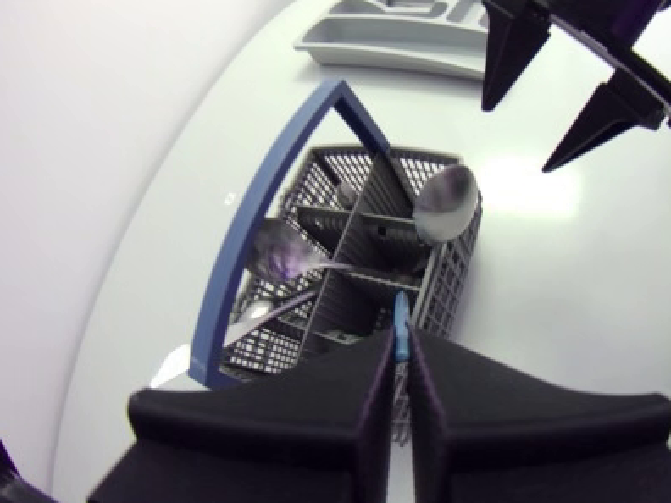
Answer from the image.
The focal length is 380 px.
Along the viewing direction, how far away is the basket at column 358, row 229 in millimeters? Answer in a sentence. The picture puts the basket at column 358, row 229 at a depth of 309 mm.
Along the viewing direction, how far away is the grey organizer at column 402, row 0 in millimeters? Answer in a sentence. The picture puts the grey organizer at column 402, row 0 at a depth of 600 mm.
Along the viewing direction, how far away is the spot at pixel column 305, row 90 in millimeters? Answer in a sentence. The picture puts the spot at pixel column 305, row 90 at a depth of 601 mm.
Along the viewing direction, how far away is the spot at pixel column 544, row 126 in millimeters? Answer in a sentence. The picture puts the spot at pixel column 544, row 126 at a depth of 383 mm.
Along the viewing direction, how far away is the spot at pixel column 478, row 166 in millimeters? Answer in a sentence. The picture puts the spot at pixel column 478, row 166 at a depth of 402 mm.
